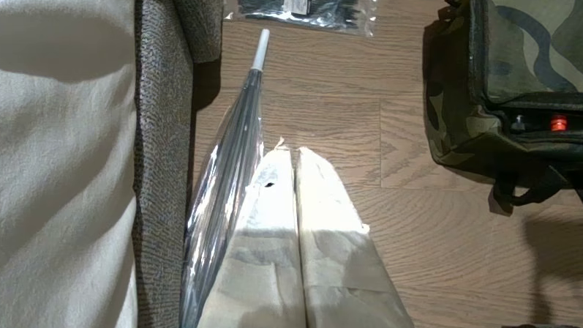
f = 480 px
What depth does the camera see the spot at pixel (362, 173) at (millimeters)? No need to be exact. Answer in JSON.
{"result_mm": 685}
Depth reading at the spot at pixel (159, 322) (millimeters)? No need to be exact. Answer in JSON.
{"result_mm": 387}
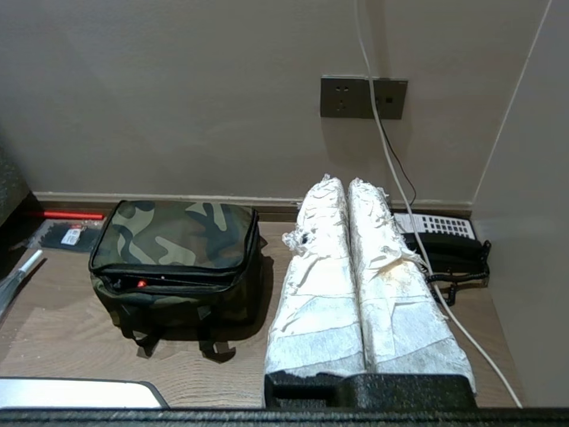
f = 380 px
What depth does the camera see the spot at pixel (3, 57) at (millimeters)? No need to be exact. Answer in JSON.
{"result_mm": 814}
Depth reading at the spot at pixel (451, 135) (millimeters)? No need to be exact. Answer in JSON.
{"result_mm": 837}
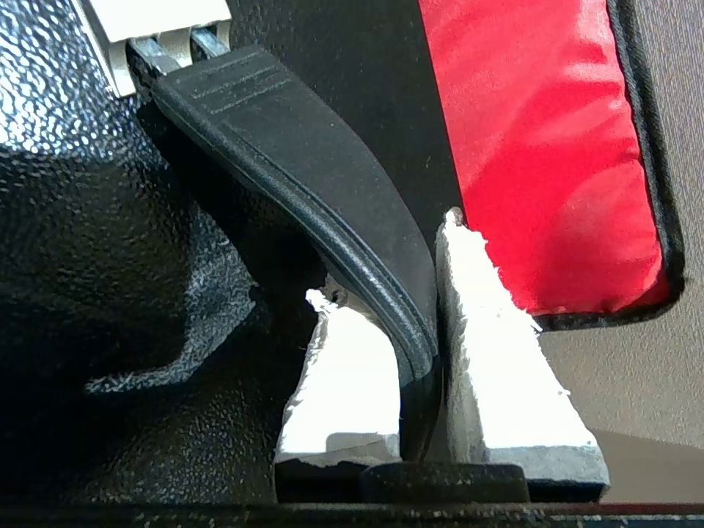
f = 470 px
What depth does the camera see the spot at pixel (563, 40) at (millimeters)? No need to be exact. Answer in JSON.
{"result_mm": 239}
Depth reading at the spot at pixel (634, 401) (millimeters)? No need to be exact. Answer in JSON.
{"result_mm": 326}
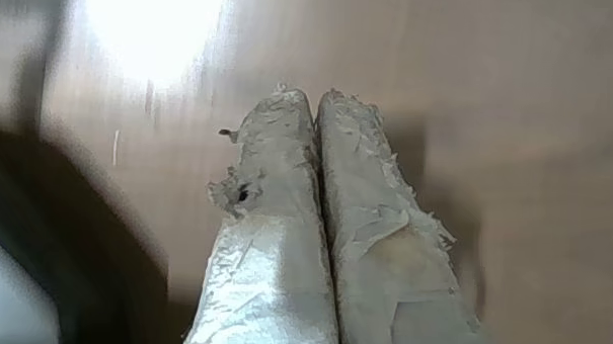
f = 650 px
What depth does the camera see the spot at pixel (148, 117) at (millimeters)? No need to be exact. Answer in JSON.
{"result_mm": 607}
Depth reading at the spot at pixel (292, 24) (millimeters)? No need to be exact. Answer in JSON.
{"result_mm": 605}
